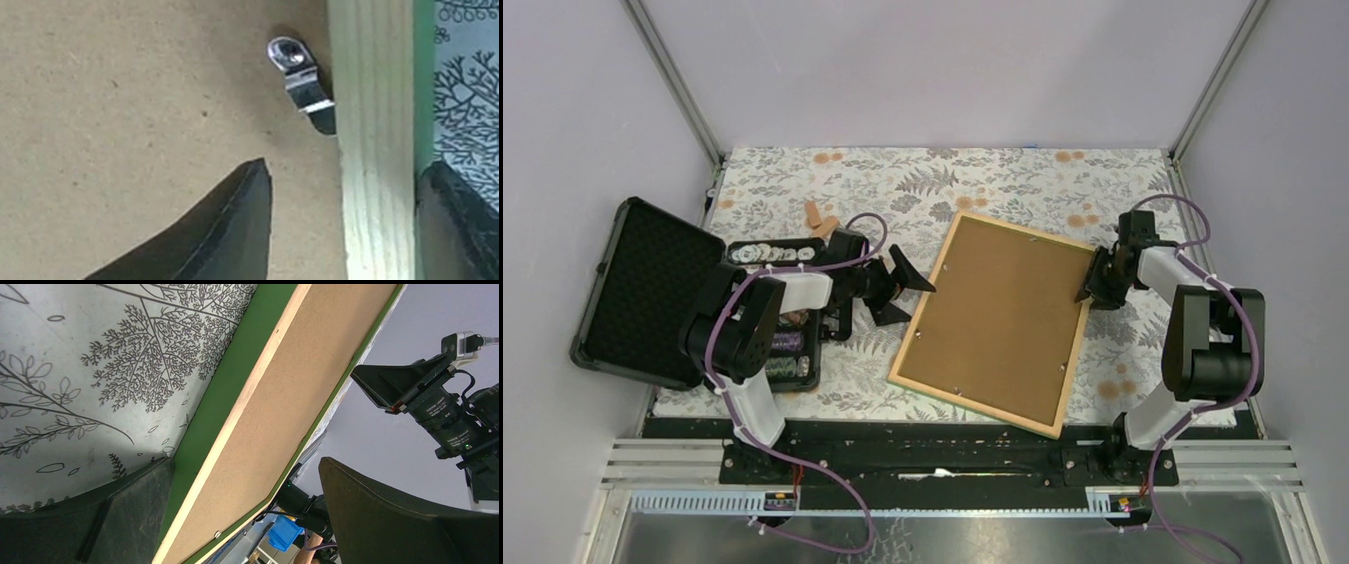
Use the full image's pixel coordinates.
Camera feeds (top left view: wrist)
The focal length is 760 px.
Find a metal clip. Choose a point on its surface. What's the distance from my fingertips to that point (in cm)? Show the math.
Where the fingertips would meet: pixel (342, 177), depth ≈ 14.9 cm
Metal clip: pixel (302, 83), depth ≈ 15.8 cm
Ahead = object depth − fingertip depth = 15.8 − 14.9 = 0.9 cm
Right of the fingertips ≈ -0.9 cm
Down from the fingertips ≈ -1.8 cm
Straight-line distance = √(ahead² + right² + down²) = √(0.9² + (-0.9)² + (-1.8)²) = 2.2 cm
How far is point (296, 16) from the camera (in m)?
0.15
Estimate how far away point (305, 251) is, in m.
0.19
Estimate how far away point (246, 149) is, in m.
0.18
